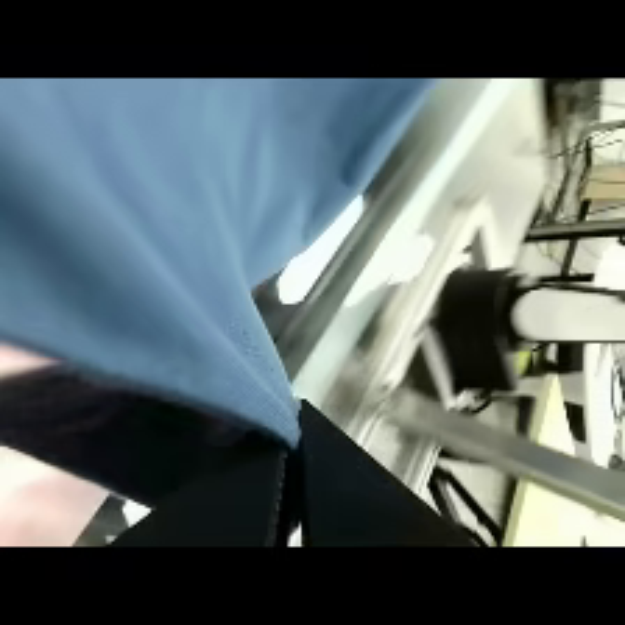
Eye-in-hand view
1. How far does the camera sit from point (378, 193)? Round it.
Roughly 68 centimeters.
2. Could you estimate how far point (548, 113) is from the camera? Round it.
The camera is 342 centimeters from point (548, 113).
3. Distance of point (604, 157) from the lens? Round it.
Maybe 384 centimeters.
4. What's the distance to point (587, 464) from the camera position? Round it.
Its depth is about 50 centimeters.
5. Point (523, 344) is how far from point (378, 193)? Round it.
I'd say 23 centimeters.
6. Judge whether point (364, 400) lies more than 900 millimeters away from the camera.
No.
